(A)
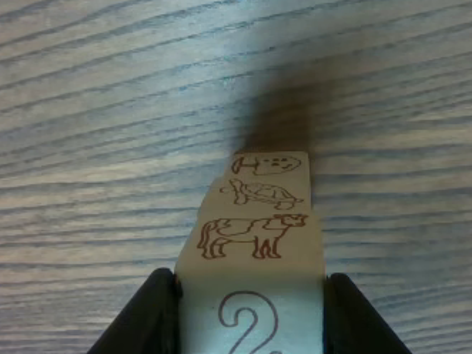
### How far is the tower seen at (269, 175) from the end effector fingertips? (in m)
Roughly 0.06 m.

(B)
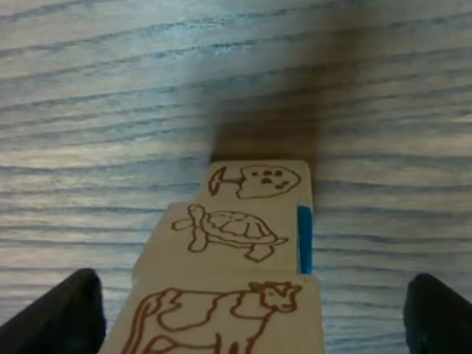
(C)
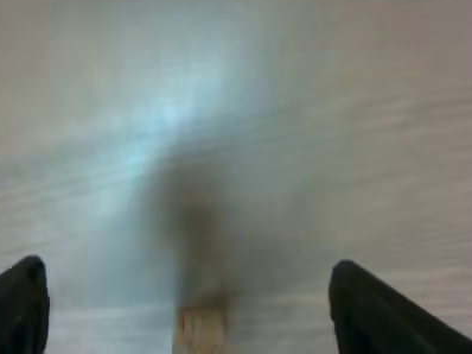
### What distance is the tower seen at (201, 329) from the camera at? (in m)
Roughly 0.23 m.

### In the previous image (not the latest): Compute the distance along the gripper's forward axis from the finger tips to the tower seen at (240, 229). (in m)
Roughly 0.01 m.

